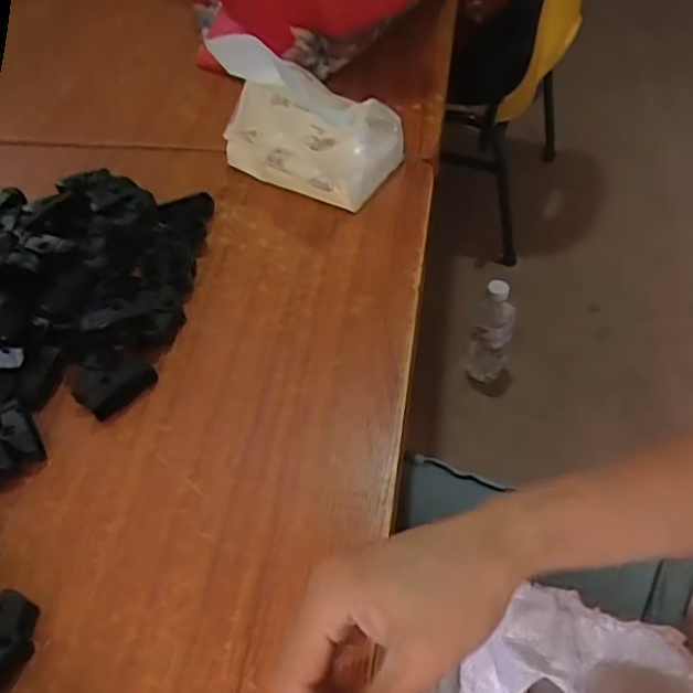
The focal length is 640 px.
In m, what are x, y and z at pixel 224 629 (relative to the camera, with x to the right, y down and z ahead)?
(-0.063, 0.146, 0.331)

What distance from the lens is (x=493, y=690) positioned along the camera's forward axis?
0.364m

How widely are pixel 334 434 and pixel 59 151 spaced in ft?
1.321

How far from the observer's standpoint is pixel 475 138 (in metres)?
1.089

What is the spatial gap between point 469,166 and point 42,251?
836 mm

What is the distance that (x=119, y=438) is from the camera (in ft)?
1.324

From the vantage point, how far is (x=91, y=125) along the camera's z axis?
25.85 inches

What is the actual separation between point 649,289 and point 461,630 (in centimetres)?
110.3

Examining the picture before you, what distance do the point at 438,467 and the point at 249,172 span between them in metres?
0.297

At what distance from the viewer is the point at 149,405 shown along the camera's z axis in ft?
1.383

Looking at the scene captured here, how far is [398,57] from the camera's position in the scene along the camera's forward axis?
0.606 m

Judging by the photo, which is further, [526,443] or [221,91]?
[526,443]

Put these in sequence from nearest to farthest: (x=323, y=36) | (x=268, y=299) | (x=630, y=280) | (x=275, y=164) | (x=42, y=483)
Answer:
(x=42, y=483), (x=268, y=299), (x=275, y=164), (x=323, y=36), (x=630, y=280)

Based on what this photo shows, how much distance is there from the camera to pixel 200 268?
0.495 m

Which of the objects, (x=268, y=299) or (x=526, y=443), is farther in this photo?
(x=526, y=443)

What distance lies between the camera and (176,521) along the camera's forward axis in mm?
370

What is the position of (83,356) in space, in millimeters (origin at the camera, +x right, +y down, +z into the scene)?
(-180, 7, 438)

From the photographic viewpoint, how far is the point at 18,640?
321 millimetres

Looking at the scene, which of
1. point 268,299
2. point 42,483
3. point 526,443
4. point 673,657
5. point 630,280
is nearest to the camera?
point 673,657

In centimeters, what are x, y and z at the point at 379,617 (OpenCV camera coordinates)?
(1.2, 10.2, 24.2)

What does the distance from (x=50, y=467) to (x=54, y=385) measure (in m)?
0.059

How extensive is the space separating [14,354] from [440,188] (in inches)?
35.78
